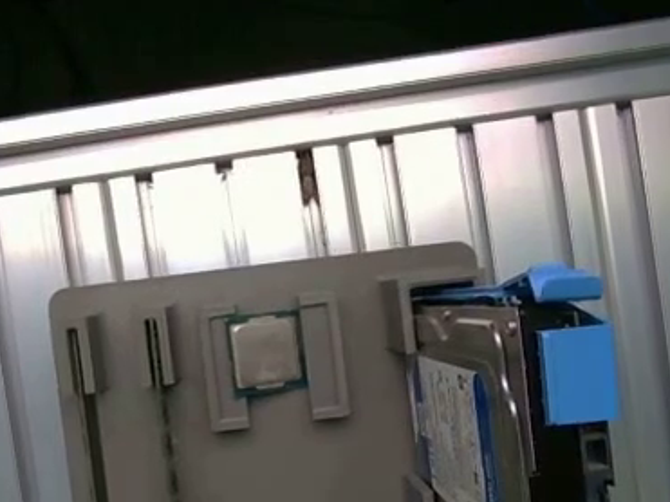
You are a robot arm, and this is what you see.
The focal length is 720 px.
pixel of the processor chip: x=260, y=353
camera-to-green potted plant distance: No green potted plant visible.
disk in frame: Yes.
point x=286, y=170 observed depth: 356 mm.
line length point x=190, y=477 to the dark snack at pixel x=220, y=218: No dark snack in view.
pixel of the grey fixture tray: x=275, y=501
